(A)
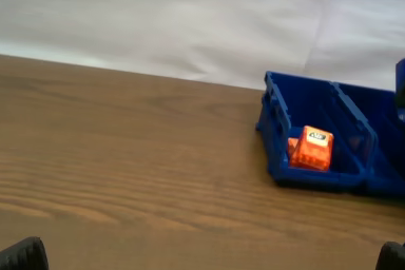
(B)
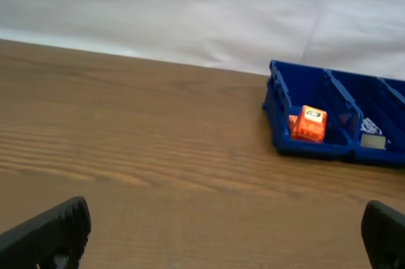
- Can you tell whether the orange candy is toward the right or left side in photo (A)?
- Right
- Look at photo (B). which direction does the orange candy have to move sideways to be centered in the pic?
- Left
